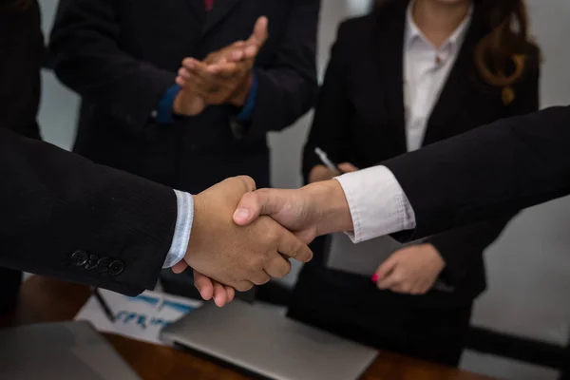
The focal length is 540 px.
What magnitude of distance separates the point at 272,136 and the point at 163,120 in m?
0.93

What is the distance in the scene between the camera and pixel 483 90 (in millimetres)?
1131

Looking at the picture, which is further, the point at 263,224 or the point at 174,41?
the point at 174,41

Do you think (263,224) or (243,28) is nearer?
(263,224)

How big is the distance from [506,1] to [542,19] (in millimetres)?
716

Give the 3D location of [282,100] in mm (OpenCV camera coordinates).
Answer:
(-6, -208, 1264)

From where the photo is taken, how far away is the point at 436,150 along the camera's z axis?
866 millimetres

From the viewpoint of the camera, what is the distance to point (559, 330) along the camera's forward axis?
6.77ft

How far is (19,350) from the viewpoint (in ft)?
2.81

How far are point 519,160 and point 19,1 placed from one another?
2.92 feet

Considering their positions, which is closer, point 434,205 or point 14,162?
point 14,162

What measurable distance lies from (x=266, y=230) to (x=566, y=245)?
4.88 feet

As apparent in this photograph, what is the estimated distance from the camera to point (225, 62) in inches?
42.9

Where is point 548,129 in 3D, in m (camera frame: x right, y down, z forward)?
(0.42, -0.10, 0.87)

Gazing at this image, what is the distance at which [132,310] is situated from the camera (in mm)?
1079

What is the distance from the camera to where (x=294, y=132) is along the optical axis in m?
2.08

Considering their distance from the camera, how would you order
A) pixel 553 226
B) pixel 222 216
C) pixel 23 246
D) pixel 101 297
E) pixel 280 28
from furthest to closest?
pixel 553 226 → pixel 280 28 → pixel 101 297 → pixel 222 216 → pixel 23 246

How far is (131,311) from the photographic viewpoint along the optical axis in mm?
1076

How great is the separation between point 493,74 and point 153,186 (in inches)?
30.0

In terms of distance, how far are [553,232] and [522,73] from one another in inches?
38.9

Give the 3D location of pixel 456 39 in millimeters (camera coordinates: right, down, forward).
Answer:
(369, -324, 1173)

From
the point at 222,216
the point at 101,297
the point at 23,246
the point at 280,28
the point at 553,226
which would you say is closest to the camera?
the point at 23,246

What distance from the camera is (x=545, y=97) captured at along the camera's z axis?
1.79 m
